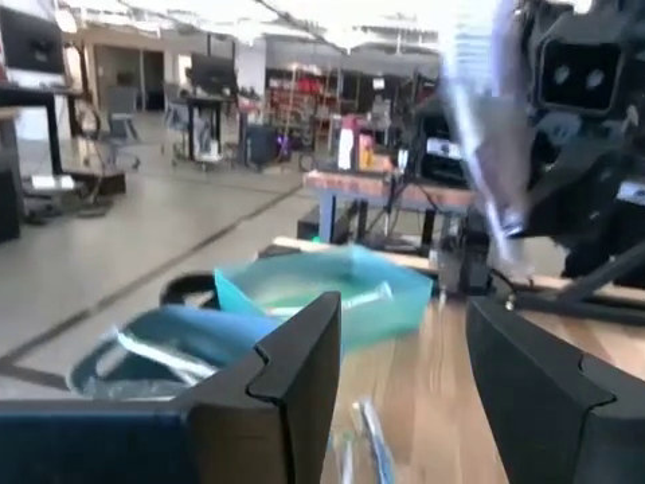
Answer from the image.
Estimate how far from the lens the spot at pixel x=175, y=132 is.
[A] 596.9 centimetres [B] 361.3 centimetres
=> [A] 596.9 centimetres
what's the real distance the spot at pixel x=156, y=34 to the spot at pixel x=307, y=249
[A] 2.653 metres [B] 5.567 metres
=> [B] 5.567 metres
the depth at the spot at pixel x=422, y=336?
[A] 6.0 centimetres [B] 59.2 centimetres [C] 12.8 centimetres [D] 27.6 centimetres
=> [B] 59.2 centimetres
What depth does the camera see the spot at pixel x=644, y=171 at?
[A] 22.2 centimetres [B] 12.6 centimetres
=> [A] 22.2 centimetres
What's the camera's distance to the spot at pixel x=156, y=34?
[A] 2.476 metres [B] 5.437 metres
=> [B] 5.437 metres
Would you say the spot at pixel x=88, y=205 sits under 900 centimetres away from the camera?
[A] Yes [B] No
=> [A] Yes
